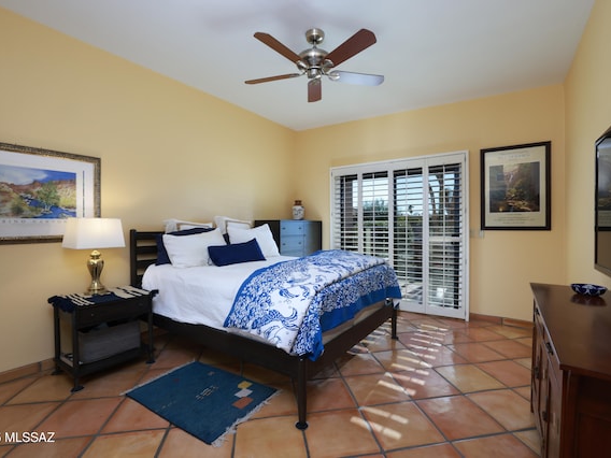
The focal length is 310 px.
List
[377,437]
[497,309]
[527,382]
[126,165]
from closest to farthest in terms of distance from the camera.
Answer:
1. [377,437]
2. [527,382]
3. [126,165]
4. [497,309]

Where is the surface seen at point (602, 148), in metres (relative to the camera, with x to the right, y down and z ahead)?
(1.67, -0.45, 1.72)

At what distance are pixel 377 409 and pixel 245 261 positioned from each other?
180 centimetres

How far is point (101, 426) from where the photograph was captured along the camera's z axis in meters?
1.88

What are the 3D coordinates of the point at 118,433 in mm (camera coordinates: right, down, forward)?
(-1104, 1212, 1817)

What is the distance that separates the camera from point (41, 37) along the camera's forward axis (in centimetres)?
252

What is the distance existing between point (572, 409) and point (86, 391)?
2847mm

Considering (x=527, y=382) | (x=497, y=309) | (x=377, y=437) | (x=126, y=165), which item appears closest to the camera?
(x=377, y=437)

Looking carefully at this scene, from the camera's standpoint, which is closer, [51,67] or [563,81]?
[51,67]

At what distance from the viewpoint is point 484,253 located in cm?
382

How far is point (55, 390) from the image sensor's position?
7.48 feet

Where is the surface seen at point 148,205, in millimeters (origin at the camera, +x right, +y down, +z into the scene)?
(-1680, -248, 3297)

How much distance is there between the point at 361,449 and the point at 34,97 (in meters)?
3.48

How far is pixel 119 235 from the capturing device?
103 inches

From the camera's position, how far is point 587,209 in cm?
244

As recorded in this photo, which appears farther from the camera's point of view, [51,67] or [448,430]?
[51,67]

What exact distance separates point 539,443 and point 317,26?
3188 millimetres

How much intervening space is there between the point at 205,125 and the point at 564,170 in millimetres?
4163

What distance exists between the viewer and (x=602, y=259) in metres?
1.73

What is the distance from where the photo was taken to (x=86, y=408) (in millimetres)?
2068

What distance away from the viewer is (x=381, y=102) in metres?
4.01

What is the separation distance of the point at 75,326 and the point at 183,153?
83.7 inches
